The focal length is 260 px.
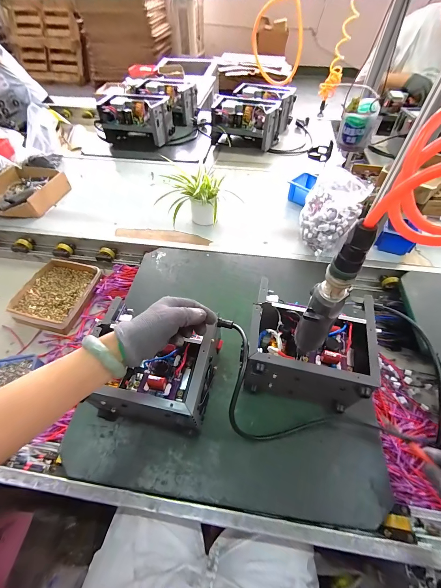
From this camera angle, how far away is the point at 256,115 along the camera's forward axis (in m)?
1.18

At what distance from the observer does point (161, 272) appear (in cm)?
75.9

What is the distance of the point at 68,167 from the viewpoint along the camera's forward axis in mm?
1129

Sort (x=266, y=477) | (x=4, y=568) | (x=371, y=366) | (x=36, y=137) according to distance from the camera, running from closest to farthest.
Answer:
(x=371, y=366) → (x=266, y=477) → (x=4, y=568) → (x=36, y=137)

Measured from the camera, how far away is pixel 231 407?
0.42 meters

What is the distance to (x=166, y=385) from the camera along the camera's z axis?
433 millimetres

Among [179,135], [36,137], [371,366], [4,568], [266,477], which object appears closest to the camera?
[371,366]

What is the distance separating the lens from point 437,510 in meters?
0.47

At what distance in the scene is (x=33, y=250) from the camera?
896 mm

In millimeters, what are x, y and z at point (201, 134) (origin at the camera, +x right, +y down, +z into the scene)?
(-97, -826, 1355)

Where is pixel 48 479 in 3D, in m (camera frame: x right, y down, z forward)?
(-0.303, 0.328, 0.462)

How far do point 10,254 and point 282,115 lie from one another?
1296 mm

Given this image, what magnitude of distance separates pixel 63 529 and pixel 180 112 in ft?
6.06

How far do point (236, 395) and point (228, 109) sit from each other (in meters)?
1.24

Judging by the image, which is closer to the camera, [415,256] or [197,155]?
[415,256]

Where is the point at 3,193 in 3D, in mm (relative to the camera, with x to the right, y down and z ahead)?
(-824, -383, 995)

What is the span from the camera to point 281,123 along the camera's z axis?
4.240 feet

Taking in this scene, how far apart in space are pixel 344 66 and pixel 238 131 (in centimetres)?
67.6

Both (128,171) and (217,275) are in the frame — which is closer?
(217,275)

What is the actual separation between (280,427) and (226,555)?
26.0cm

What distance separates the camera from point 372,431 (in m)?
0.48

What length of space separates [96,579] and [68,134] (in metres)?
1.93

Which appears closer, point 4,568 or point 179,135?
point 4,568
